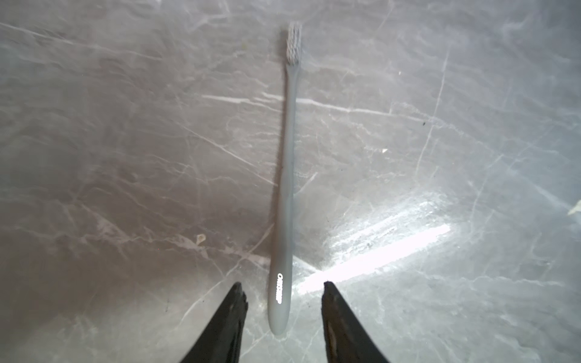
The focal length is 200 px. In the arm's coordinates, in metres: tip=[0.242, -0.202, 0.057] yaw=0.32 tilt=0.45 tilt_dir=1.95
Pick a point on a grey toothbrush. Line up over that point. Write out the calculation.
Grey toothbrush: at (281, 260)
Spot straight below the gripper: (286, 255)
Offset right in the picture ~ -0.003 m
Offset up in the picture ~ -0.002 m
Picture right, in the arm's axes = (cos(yaw), sin(yaw)) = (cos(0.32), sin(0.32)) = (0.949, 0.315)
Picture up, in the arm's axes = (-sin(yaw), cos(yaw)) = (-0.315, 0.949)
Move = offset right * picture right + offset up * picture up = -0.003 * (0.949, 0.315) + (-0.002) * (-0.315, 0.949) = (-0.002, -0.003) m
New position = tip + move = (0.242, -0.202) + (-0.002, -0.003) = (0.240, -0.205) m
Length of the move = sqrt((-0.002)**2 + (-0.003)**2) = 0.004 m
Lined up before moving (within 0.02 m)? 0.004 < 0.02, so yes
